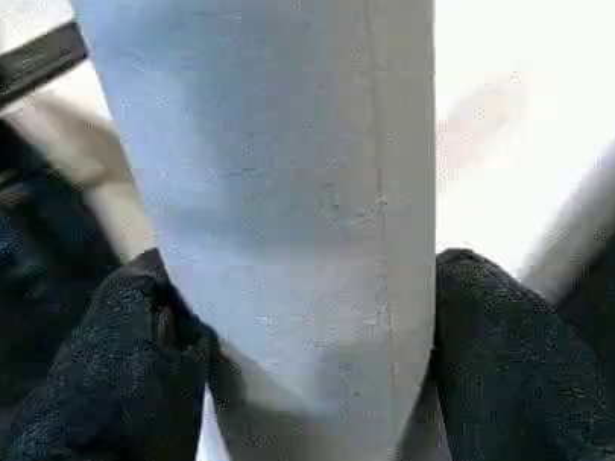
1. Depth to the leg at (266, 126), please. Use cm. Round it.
The leg at (266, 126) sits 7 cm from the camera.
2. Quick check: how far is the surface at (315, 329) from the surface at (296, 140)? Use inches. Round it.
Taking depth into account, the surface at (315, 329) and the surface at (296, 140) are 1 in apart.
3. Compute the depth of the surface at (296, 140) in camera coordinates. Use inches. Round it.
Relative to the camera, the surface at (296, 140) sits at a depth of 3 in.
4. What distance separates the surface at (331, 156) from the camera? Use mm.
The estimated depth of the surface at (331, 156) from the camera is 72 mm.
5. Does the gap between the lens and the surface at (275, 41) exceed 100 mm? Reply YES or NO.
NO.
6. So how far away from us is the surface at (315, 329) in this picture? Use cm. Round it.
Relative to the camera, the surface at (315, 329) sits at a depth of 8 cm.
